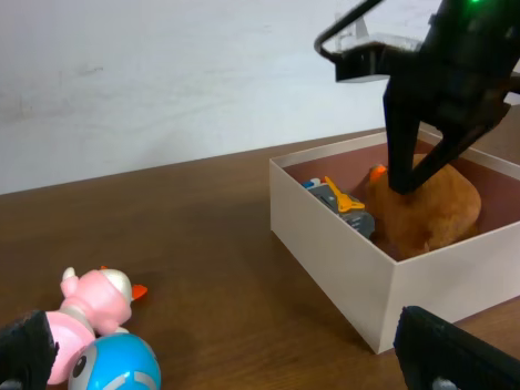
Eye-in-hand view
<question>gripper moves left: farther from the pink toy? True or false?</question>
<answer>false</answer>
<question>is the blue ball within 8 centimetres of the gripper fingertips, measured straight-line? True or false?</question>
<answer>false</answer>
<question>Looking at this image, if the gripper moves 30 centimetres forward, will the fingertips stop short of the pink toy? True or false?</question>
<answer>false</answer>
